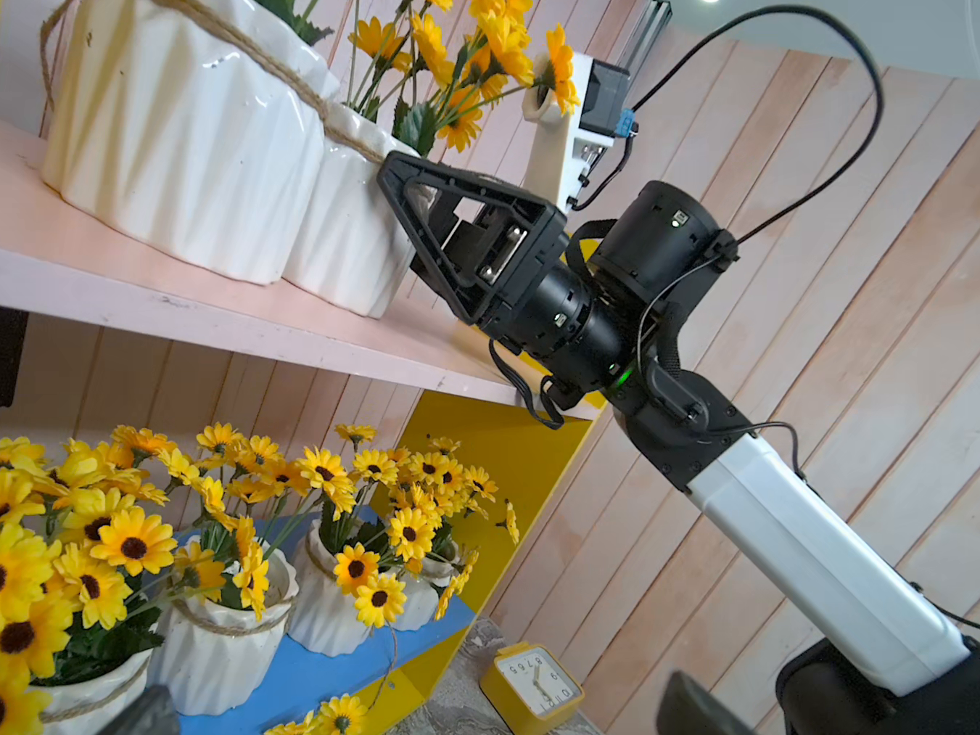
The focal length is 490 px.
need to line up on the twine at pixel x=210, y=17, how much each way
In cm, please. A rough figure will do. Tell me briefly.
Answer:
It needs 6 cm to the left and 12 cm up.
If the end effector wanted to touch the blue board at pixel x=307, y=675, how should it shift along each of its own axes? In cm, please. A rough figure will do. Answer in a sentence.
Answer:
Move 9 cm to the left, 25 cm down and 20 cm forward.
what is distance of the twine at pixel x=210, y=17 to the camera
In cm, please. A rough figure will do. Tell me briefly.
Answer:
It's about 15 cm away.
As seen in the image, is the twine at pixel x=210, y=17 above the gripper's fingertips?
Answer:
Yep.
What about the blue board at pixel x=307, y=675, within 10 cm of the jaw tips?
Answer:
Nope.
